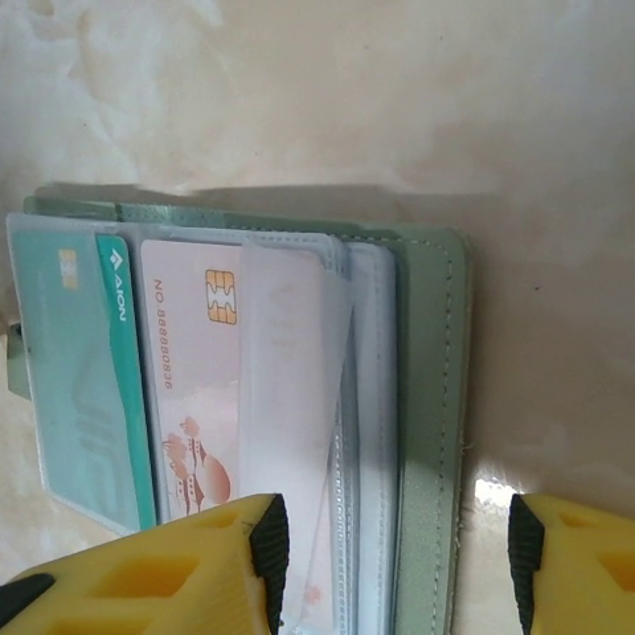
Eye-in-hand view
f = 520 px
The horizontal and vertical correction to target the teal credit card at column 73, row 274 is 3.5 inches left and 0.9 inches up.
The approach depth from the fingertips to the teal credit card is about 2.5 inches.
